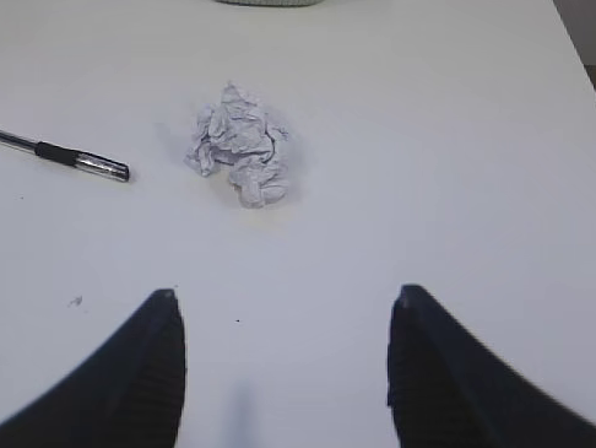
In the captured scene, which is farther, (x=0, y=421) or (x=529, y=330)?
(x=529, y=330)

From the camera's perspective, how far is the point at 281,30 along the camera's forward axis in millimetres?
519

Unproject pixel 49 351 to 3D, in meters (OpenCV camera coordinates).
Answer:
(-0.138, 0.070, 0.340)

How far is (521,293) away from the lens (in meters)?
0.390

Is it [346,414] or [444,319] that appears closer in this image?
[444,319]

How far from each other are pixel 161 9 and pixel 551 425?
0.517 metres

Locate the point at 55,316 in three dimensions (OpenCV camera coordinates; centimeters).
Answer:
(-14.0, 5.3, 35.2)

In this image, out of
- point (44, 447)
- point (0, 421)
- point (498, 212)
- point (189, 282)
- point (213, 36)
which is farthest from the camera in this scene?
point (213, 36)

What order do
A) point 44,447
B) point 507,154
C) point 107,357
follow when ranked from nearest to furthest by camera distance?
point 44,447 < point 107,357 < point 507,154

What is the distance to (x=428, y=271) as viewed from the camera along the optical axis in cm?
39.3

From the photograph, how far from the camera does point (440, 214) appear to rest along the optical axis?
0.420m

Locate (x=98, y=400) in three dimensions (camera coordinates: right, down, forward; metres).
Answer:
(-0.026, 0.023, 0.080)

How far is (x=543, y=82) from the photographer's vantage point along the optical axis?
20.08 inches

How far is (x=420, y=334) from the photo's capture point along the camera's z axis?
0.324 feet

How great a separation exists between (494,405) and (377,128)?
15.61 inches

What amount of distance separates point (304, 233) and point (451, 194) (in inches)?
4.45

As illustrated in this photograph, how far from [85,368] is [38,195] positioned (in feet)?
1.120

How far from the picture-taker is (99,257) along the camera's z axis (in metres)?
0.376

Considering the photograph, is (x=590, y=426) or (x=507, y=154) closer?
(x=590, y=426)

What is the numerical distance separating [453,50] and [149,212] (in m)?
0.304

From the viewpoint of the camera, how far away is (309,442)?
0.327m

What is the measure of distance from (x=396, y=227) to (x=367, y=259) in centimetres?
3.4

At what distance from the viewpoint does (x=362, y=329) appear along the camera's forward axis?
365mm
